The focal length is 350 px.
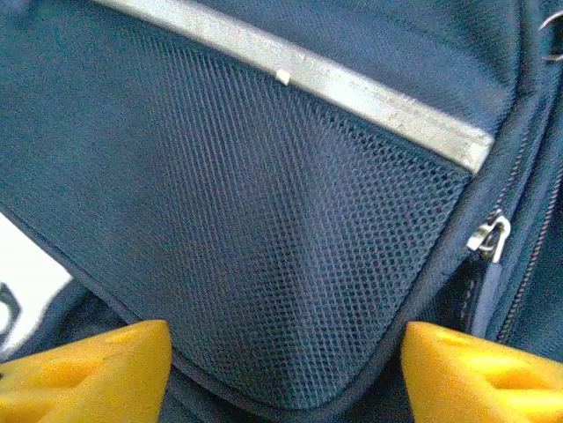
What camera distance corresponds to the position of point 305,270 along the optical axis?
111 mm

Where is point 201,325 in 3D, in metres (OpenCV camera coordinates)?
(-0.027, 0.039, 0.122)

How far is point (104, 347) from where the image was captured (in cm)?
7.4

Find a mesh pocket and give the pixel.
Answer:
(265, 229)

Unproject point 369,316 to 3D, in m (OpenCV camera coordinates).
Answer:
(0.027, 0.031, 0.103)

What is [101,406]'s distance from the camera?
0.06 m

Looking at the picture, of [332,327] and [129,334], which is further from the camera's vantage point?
[332,327]

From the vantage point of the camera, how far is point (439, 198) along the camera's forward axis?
10.1 centimetres

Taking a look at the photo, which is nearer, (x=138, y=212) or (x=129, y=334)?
(x=129, y=334)

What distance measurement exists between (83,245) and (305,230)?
0.320 ft

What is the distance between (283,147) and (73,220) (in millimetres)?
99

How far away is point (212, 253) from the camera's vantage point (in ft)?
0.41

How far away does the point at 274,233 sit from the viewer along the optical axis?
11.6 cm

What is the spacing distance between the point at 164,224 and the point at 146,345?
0.205 ft

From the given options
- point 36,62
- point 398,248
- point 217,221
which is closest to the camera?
point 398,248

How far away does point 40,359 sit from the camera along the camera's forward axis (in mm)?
69

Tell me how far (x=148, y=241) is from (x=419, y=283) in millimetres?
99

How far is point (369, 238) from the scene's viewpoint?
4.17 inches
